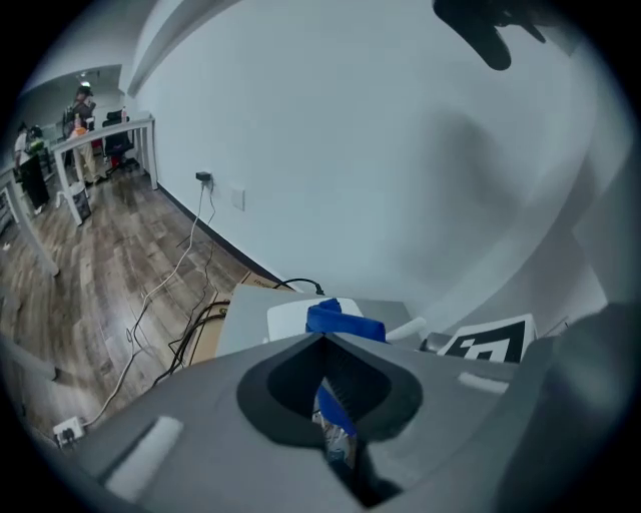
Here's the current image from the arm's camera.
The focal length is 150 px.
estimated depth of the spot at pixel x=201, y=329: 239 millimeters
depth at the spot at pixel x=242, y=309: 258 millimeters
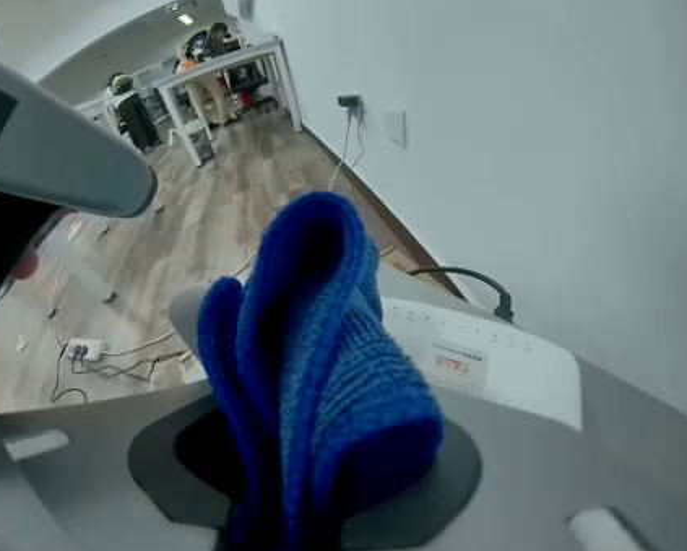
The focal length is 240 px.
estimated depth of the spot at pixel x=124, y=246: 1081 millimeters
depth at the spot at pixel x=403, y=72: 442 millimeters
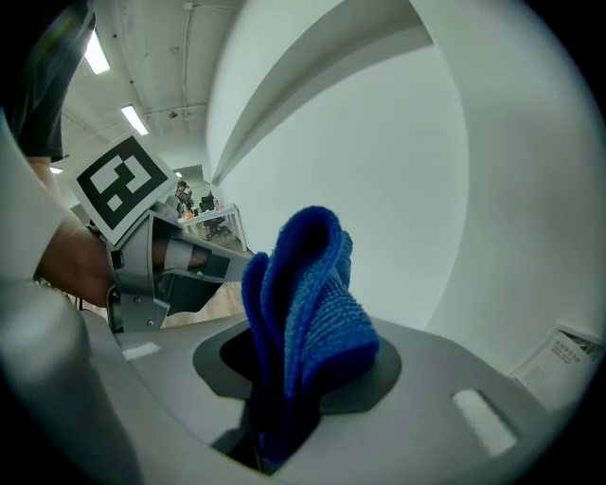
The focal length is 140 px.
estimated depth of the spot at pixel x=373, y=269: 552 millimeters
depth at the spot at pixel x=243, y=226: 2180 millimeters
